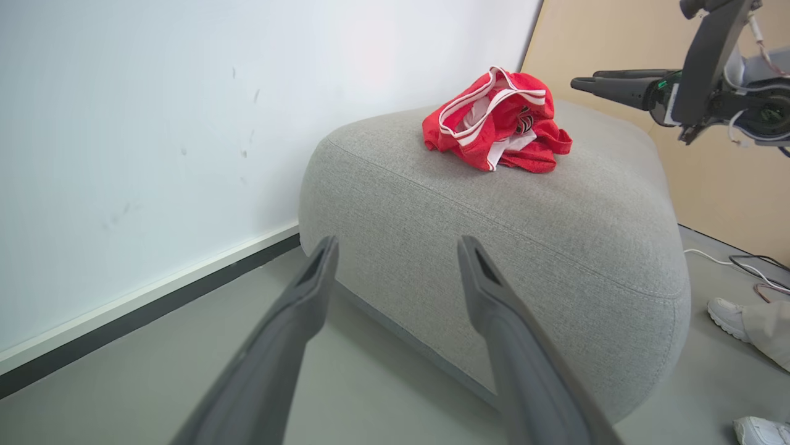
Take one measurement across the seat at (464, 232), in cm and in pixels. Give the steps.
Real size ≈ 52.1 cm
Edge pixels: (300, 192), (690, 287)
Size in pixels = √((690 − 300)² + (287 − 192)²) = 401 px
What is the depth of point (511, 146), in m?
0.411
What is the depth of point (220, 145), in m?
0.461
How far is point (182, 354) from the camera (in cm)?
45.3
